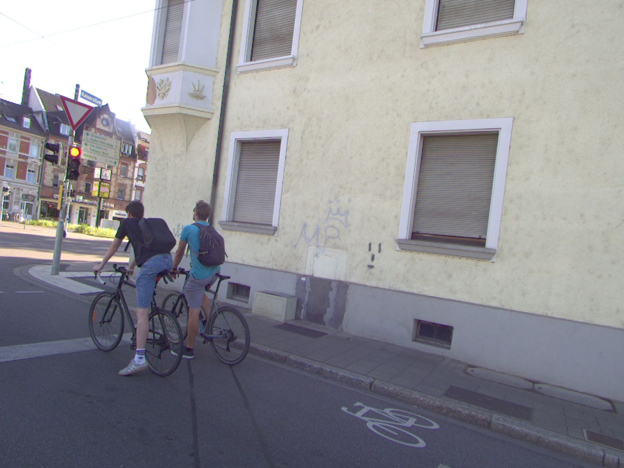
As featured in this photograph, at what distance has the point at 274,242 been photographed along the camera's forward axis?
814 centimetres

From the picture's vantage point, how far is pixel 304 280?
7.67m

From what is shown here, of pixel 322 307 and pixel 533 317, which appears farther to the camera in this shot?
pixel 322 307

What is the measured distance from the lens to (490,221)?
625 cm

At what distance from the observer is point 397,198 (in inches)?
274

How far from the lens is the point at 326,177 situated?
766cm

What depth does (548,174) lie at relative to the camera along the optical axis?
19.4ft

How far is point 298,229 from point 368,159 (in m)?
1.86

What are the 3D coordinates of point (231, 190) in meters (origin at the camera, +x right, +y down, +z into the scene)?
(-1.76, -0.90, 8.87)

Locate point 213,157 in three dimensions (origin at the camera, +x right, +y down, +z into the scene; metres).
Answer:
(-2.24, -1.67, 9.18)

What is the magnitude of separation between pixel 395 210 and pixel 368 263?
993 mm

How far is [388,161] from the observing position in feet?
23.2

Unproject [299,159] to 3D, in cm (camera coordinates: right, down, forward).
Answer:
(-25, -140, 800)

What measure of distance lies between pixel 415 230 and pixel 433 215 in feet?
1.24

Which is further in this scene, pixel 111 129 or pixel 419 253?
pixel 111 129

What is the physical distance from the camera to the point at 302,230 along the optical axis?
25.7 ft

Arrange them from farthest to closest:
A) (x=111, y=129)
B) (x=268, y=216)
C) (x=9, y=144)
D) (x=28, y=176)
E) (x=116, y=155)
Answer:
(x=111, y=129) → (x=28, y=176) → (x=9, y=144) → (x=116, y=155) → (x=268, y=216)

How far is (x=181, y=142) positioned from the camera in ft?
31.7

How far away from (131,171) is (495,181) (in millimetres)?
67970

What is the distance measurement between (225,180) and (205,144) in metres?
1.09

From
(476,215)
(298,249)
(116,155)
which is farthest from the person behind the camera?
(116,155)

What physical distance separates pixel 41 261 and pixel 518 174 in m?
13.3
